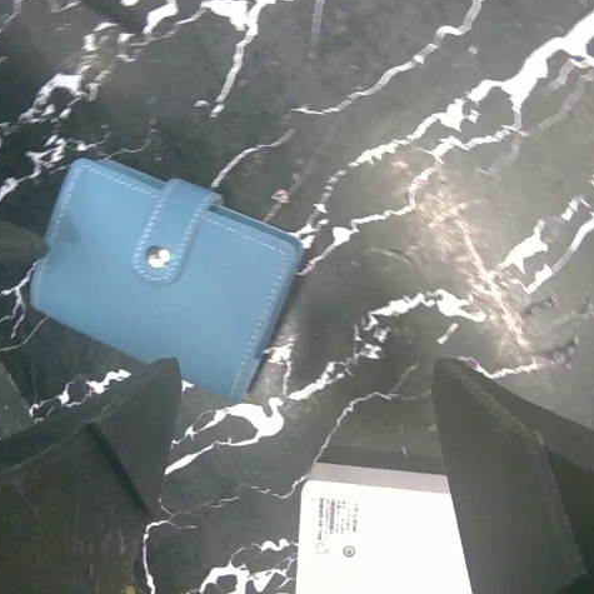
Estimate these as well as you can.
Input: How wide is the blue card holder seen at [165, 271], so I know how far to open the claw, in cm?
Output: 10.7 cm
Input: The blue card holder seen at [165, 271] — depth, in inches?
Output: 8.8 in
